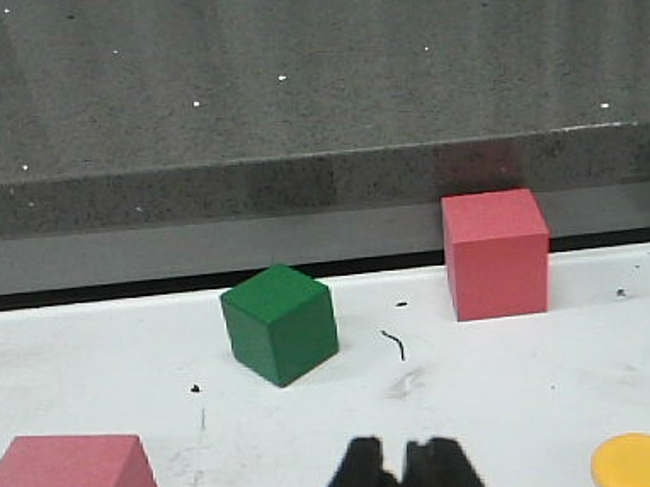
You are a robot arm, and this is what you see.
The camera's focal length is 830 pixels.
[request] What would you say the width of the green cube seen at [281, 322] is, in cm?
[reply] Best guess: 6.9 centimetres.
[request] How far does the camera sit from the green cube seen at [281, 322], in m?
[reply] About 0.478 metres from the camera.
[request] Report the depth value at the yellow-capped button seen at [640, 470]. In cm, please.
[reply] Around 32.5 centimetres.
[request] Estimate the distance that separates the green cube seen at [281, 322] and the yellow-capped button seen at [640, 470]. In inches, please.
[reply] Just about 9.1 inches.
